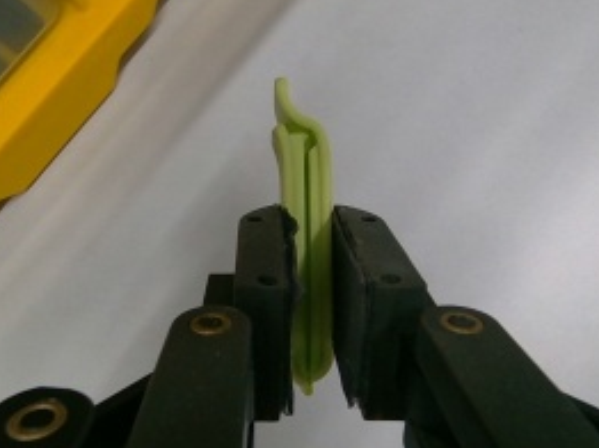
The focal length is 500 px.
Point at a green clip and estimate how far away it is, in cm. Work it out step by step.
Pixel: (309, 259)
Edges: (299, 111), (320, 378)
Size in the image = √((320 - 299)² + (378 - 111)²) = 268 px
Physical size ≈ 5.3 cm
Distance from the camera = focal length × physical size / size in the image = 500 × 5.3 / 268 = 9.9 cm
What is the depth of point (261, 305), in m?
0.077
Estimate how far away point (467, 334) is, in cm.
7.0
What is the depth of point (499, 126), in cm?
15.9
